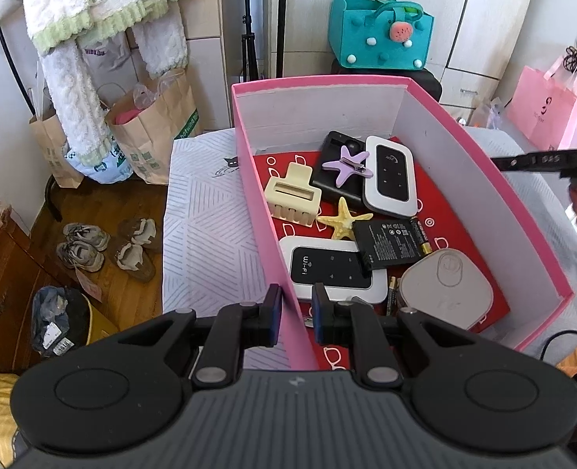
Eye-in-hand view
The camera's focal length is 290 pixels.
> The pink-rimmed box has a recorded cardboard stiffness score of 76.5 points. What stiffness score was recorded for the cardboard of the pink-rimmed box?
76.5 points
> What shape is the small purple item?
A five-armed star
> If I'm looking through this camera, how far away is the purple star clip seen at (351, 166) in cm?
28.8
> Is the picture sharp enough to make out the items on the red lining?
Yes, the items there are reasonably sharp and evenly lit.
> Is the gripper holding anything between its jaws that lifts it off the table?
No, nothing is lifted
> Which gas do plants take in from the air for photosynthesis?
Carbon dioxide
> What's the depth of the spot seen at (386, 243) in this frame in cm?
25.3
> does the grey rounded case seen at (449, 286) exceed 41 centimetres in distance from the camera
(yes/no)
No
